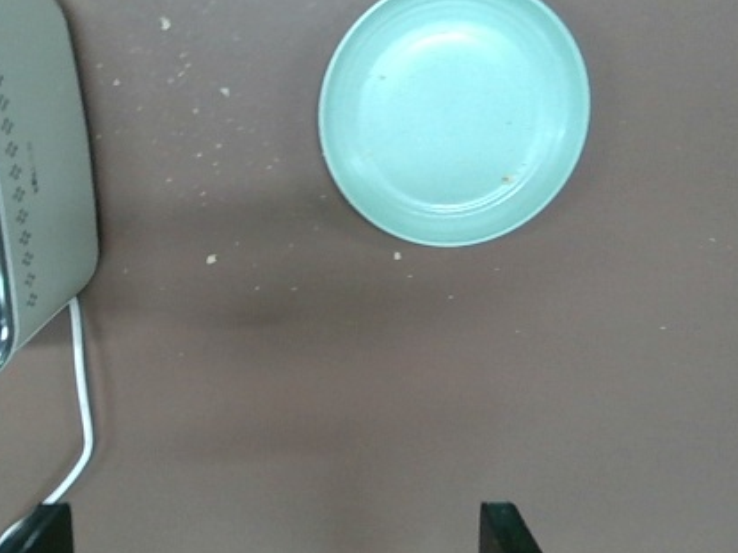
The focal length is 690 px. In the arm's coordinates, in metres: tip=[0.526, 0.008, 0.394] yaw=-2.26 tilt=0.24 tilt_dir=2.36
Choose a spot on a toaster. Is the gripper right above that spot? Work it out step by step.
Toaster: pixel (16, 143)
Where the gripper would land: (318, 174)
Offset right in the picture ≈ -0.171 m
Offset up in the picture ≈ 0.051 m
Picture right, in the arm's axes = (cos(yaw), sin(yaw)) = (cos(-2.26), sin(-2.26)) = (-0.636, -0.772)
Picture up, in the arm's axes = (-sin(yaw), cos(yaw)) = (0.772, -0.636)
Move = offset right × picture right + offset up × picture up = -0.171 × (-0.636, -0.772) + 0.051 × (0.772, -0.636) = (0.148, 0.100) m
Goal = tip + move = (0.526, 0.008) + (0.148, 0.100) = (0.674, 0.108) m
Distance to move = √(0.148² + 0.100²) = 0.179 m
Lined up (within 0.02 m)? 0.179 ≥ 0.02, so no
